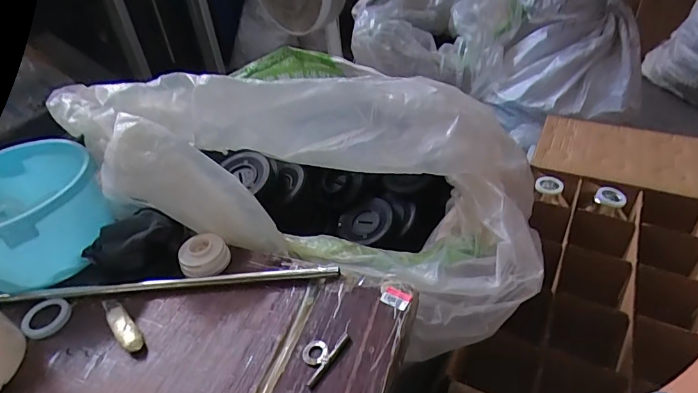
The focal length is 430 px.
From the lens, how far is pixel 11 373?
0.503 metres

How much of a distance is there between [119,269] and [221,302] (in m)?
0.161

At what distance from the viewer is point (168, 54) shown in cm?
205.9

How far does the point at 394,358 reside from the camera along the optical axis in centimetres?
48.1

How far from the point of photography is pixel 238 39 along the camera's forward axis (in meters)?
2.608

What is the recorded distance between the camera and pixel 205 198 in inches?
23.97

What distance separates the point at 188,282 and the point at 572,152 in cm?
101.2

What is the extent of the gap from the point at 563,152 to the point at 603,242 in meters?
0.365

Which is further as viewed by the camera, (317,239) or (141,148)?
(317,239)

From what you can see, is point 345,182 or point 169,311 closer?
point 169,311

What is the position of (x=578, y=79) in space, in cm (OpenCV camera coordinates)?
(81.3, -41.3, 152.8)

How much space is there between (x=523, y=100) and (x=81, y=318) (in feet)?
4.891

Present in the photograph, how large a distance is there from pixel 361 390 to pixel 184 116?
0.523 meters

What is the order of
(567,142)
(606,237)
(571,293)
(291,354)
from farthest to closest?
1. (567,142)
2. (606,237)
3. (571,293)
4. (291,354)

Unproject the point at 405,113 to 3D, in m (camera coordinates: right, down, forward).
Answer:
(0.091, -0.133, 0.692)

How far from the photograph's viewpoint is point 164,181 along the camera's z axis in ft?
1.923

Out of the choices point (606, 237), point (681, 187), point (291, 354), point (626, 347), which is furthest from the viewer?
point (681, 187)

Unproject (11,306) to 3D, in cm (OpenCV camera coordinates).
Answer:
(-45.7, 15.0, 58.6)

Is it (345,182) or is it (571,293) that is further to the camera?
(345,182)

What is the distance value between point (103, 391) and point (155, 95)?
17.48 inches

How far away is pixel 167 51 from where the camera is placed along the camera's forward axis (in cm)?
204.9

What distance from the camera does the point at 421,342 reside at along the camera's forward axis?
1.951 feet

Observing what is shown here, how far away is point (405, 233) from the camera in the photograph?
0.884 meters
